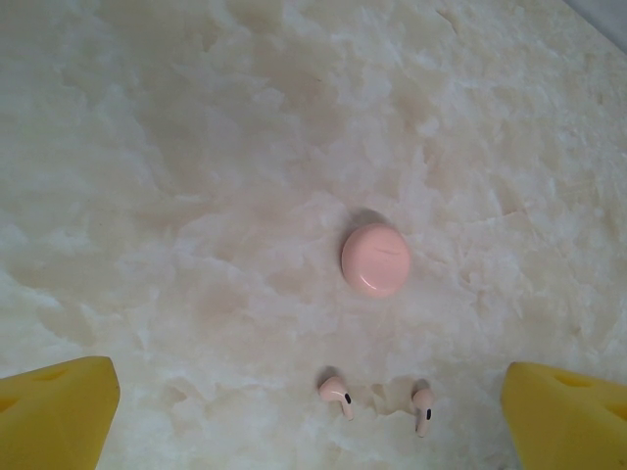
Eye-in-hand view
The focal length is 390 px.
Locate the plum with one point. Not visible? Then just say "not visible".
not visible
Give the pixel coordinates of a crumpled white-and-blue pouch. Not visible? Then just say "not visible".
not visible
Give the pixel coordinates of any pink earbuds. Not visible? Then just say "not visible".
column 335, row 394
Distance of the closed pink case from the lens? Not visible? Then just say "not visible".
24.9 cm.
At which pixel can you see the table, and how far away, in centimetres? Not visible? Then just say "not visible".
column 196, row 147, 22.5 cm
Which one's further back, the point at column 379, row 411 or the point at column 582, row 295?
The point at column 582, row 295.
